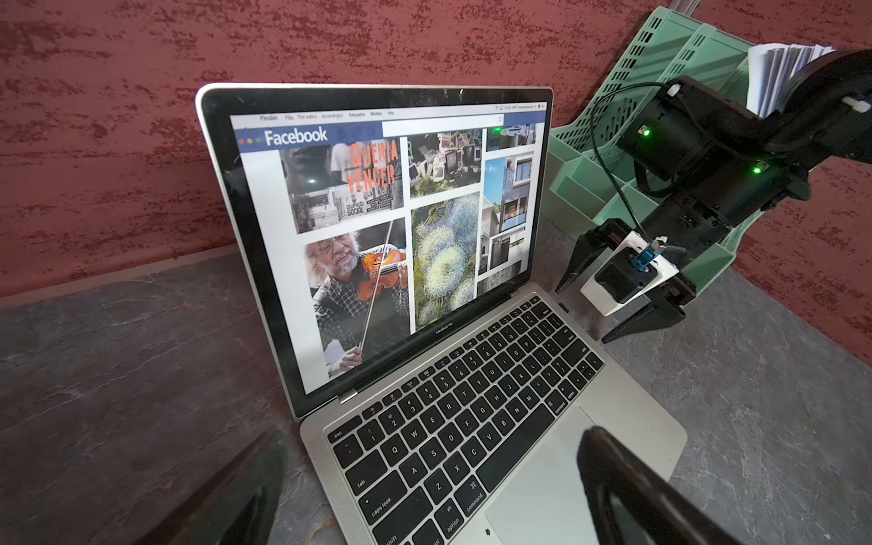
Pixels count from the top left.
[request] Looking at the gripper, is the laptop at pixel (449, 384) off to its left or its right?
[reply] Right.
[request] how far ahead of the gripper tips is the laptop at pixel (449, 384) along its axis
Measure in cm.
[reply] ~14.4 cm.
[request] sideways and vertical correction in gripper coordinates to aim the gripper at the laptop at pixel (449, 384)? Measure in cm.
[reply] 1.5 cm to the right, then 12.7 cm down.
